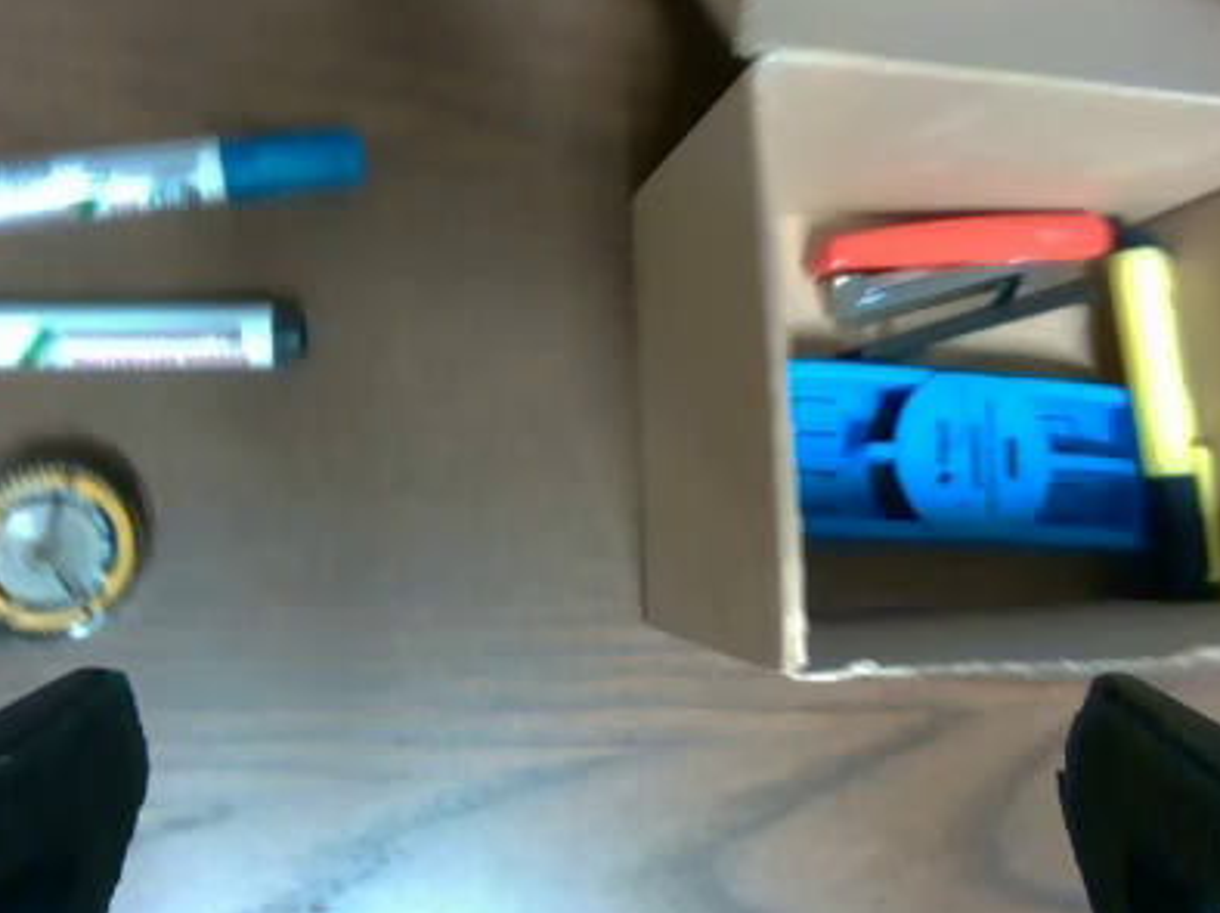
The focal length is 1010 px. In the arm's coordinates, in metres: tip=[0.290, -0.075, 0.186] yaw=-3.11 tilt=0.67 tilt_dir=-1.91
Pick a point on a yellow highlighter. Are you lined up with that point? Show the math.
Yellow highlighter: at (1190, 546)
Where the gripper would land if lowered vertically: (400, 600)
Offset right in the picture ~ 0.237 m
Offset up in the picture ~ 0.017 m
Picture right, in the arm's axes = (cos(yaw), sin(yaw)) = (cos(-3.11), sin(-3.11)) = (-1.000, -0.032)
Picture up, in the arm's axes = (-sin(yaw), cos(yaw)) = (0.032, -1.000)
Move = offset right * picture right + offset up * picture up = 0.237 * (-1.000, -0.032) + 0.017 * (0.032, -1.000) = (-0.236, -0.025) m
New position = tip + move = (0.290, -0.075) + (-0.236, -0.025) = (0.054, -0.100) m
Length of the move = sqrt((-0.236)**2 + (-0.025)**2) = 0.237 m
Lined up (within 0.02 m)? 0.237 >= 0.02, so no
